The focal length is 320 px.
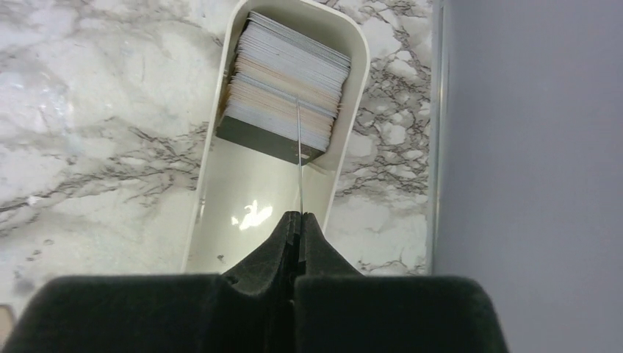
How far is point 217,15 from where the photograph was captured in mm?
268

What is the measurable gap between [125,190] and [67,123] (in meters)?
0.067

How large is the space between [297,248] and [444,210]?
32.9 centimetres

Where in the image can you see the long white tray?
(214, 169)

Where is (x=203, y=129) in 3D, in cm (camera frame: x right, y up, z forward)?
(-9.7, 4.4, 28.2)

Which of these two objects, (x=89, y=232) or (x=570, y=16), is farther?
(x=89, y=232)

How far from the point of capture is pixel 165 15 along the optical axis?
0.256 meters

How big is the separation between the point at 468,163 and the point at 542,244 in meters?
0.109

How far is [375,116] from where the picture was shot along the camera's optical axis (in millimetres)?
330

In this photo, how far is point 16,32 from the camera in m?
0.230

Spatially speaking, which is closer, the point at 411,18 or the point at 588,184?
the point at 588,184

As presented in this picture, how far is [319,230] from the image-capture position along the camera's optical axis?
11.6 cm

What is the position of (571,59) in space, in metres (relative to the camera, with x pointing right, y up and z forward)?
(0.196, 0.090, 0.239)

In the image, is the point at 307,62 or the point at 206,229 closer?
the point at 307,62

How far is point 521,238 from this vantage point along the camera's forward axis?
300mm

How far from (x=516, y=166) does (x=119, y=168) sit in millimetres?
355

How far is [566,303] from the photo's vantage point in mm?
267

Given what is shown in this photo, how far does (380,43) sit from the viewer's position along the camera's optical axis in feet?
1.038
